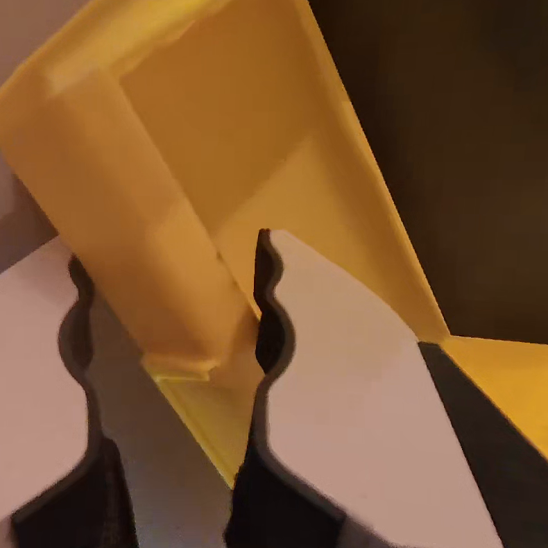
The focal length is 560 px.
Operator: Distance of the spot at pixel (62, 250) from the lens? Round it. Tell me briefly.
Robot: About 4 inches from the camera.
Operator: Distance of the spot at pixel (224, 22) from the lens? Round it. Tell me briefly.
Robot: About 7 inches from the camera.
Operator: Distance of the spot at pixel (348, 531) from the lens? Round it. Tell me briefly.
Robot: About 3 inches from the camera.
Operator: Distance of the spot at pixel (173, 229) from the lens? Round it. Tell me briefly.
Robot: About 4 inches from the camera.
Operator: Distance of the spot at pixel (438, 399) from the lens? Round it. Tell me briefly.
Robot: About 3 inches from the camera.
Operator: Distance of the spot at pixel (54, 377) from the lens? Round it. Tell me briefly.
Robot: About 3 inches from the camera.
